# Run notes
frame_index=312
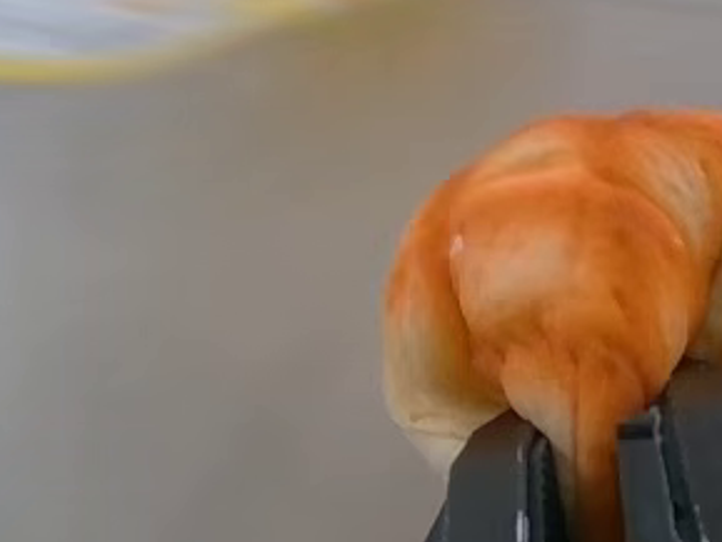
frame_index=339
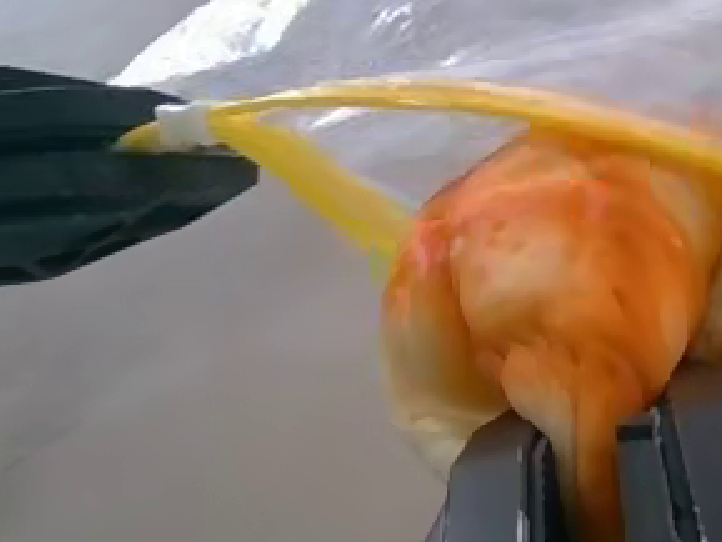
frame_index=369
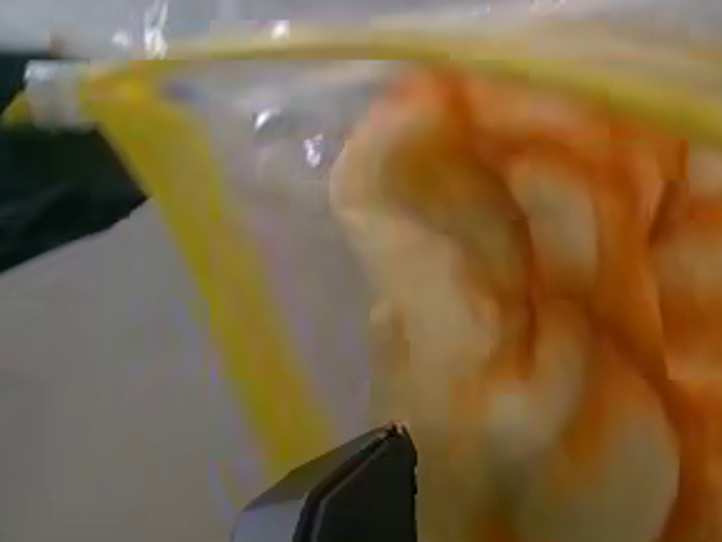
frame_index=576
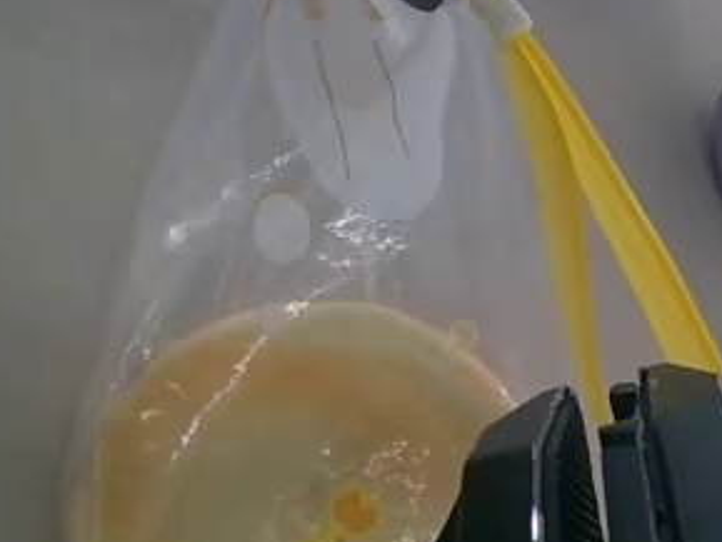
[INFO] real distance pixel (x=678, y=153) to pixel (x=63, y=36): 34.1 centimetres
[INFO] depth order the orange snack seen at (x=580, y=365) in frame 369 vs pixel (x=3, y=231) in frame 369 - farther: pixel (x=3, y=231) in frame 369
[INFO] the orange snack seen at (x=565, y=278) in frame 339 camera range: 8.5 centimetres
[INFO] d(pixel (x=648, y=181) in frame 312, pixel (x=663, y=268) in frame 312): 1.1 centimetres
